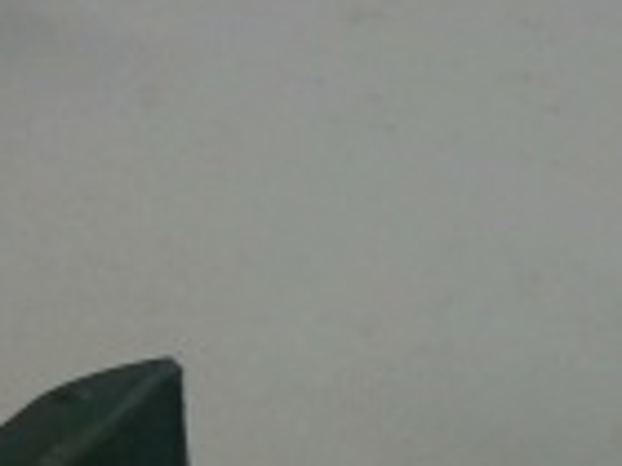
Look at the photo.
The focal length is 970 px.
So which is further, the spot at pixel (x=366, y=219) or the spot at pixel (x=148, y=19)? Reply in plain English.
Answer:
I'd go with the spot at pixel (x=148, y=19).
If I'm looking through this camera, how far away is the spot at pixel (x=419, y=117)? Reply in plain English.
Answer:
Approximately 25.1 centimetres.
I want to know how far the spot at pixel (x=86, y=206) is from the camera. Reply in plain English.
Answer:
25.6 centimetres, roughly.
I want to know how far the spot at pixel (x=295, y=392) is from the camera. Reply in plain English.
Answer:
Maybe 19.3 centimetres.
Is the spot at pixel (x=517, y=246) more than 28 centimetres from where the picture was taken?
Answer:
No.
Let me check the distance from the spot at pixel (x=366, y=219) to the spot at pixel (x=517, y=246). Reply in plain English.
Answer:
Best guess: 3.7 centimetres.
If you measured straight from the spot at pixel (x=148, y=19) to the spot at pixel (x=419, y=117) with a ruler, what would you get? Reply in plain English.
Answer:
approx 10.7 centimetres
